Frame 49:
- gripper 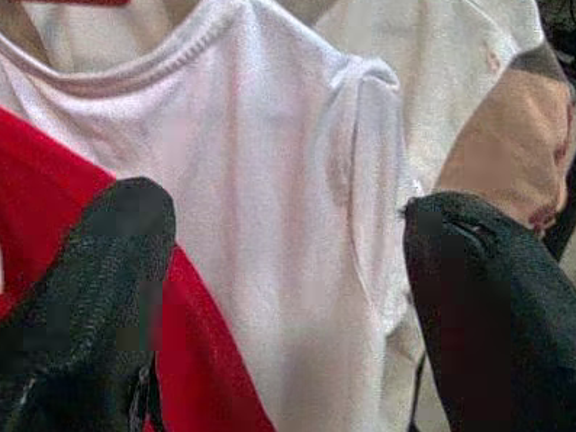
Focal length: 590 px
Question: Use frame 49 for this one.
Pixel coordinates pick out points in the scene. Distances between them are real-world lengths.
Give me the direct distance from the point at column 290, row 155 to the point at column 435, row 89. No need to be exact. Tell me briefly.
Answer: Estimated: 0.10 m.

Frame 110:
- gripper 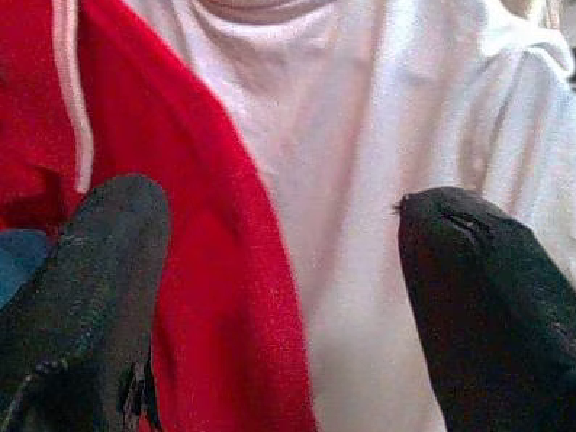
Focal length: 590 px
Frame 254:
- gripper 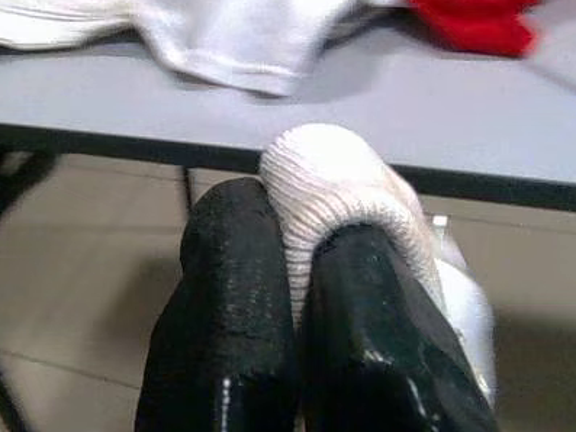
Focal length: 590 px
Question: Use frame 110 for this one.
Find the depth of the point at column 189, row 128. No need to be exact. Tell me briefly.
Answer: The point at column 189, row 128 sits about 0.24 m away.

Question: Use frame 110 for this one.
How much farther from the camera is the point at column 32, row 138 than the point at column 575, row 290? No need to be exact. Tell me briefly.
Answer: 0.20 m, approximately.

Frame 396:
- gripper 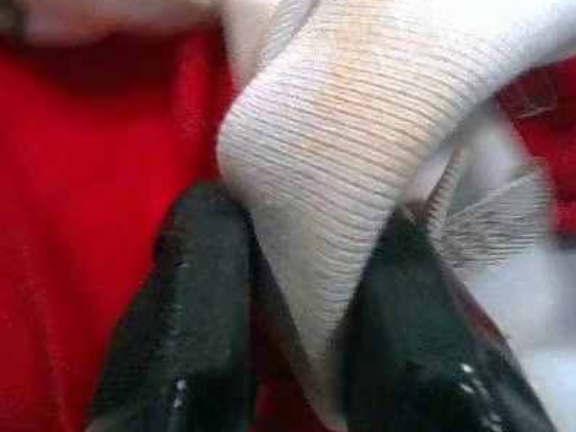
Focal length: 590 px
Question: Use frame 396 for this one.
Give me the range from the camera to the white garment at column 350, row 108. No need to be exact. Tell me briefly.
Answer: I'd estimate 0.07 m.

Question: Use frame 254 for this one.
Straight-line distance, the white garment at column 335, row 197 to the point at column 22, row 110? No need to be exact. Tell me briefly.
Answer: 0.29 m

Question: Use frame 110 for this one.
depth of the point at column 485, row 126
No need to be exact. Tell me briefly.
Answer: The depth is 0.28 m.

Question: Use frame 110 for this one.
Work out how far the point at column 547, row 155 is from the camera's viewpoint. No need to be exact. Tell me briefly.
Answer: 0.27 m from the camera.

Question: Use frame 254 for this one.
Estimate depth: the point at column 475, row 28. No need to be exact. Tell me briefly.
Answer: 0.33 m, roughly.

